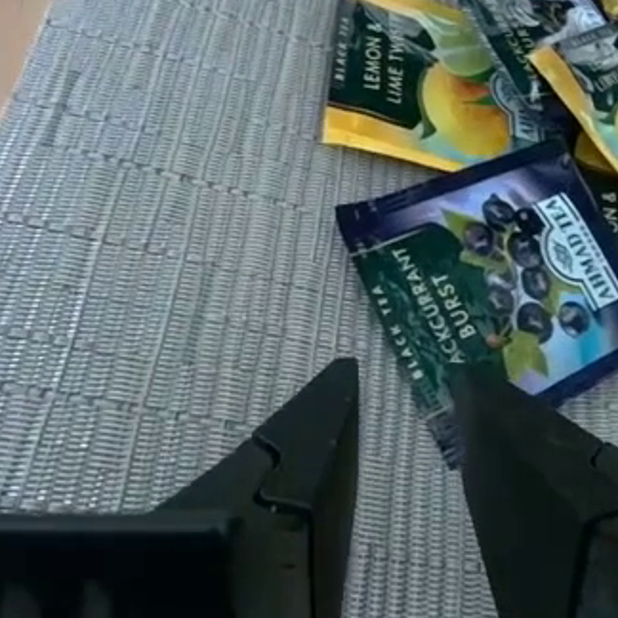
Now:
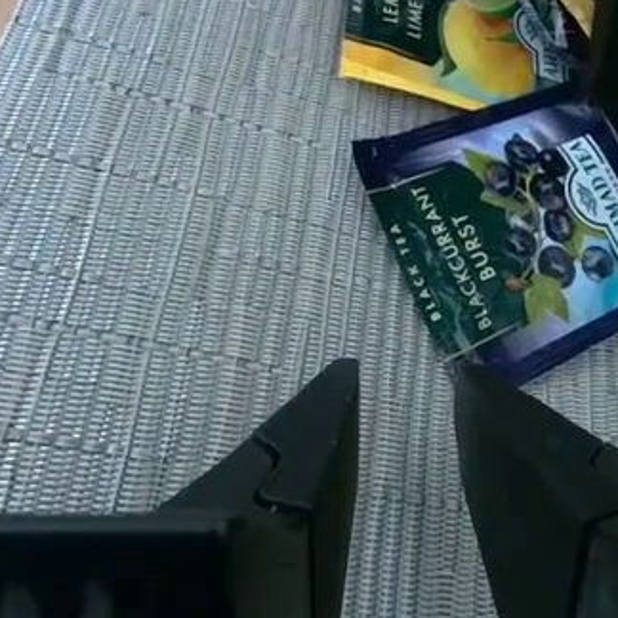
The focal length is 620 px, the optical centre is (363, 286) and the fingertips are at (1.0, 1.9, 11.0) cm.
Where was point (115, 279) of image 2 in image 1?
[107, 346]
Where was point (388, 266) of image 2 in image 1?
[370, 325]
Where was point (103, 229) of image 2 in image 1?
[96, 297]
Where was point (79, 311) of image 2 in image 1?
[71, 378]
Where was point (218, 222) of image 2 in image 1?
[206, 287]
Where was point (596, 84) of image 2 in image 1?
[570, 144]
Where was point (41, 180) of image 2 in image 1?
[36, 250]
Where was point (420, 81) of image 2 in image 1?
[401, 144]
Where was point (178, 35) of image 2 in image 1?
[168, 106]
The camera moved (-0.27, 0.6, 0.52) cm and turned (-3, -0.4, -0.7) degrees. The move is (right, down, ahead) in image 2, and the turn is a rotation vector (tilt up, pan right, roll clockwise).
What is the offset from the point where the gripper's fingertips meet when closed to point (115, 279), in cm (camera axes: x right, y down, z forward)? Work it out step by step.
In image 1: (107, 346)
Lens distortion: small
With the camera's turn undone = (107, 346) rotated by (3, 0.4, 0.7) degrees = (112, 310)
Shift in y = 310 - 279 = 31 px
Pixels from centre = 310 - 286 = 24 px
Depth = (focal length * move down - pixels from centre * move ahead) / shift = (620 * 0.6 - 24 * 0.52) / 31 = (372 - 12.48) / 31 = 359.52 / 31 = 11.6 cm
Right of the camera = (x - centre x) * depth / focal length = (115 - 363) * 11.6 / 620 = -4.6 cm
Down from the camera = (y - centre y) * depth / focal length = (279 - 286) * 11.6 / 620 = -0.1 cm
Offset = (right, down, depth) - fingertips = (-4.6, -0.1, 11.6) - (1.0, 1.9, 11.0) = (-5.6, -2.0, 0.6) cm
Between the fingers? no
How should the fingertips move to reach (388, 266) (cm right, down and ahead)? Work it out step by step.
In image 1: (370, 325)
Lens distortion: small
With the camera's turn undone = (370, 325) rotated by (3, 0.4, 0.7) degrees = (374, 293)
Shift in y = 293 - 266 = 27 px
Pixels from centre = 293 - 286 = 7 px
Depth = (focal length * move down - pixels from centre * move ahead) / shift = (620 * 0.6 - 7 * 0.52) / 27 = (372 - 3.64) / 27 = 368.36 / 27 = 13.6 cm
Right of the camera = (x - centre x) * depth / focal length = (388 - 363) * 13.6 / 620 = 0.5 cm
Down from the camera = (y - centre y) * depth / focal length = (266 - 286) * 13.6 / 620 = -0.4 cm
Offset = (right, down, depth) - fingertips = (0.5, -0.4, 13.6) - (1.0, 1.9, 11.0) = (-0.5, -2.3, 2.6) cm
Between the fingers? no
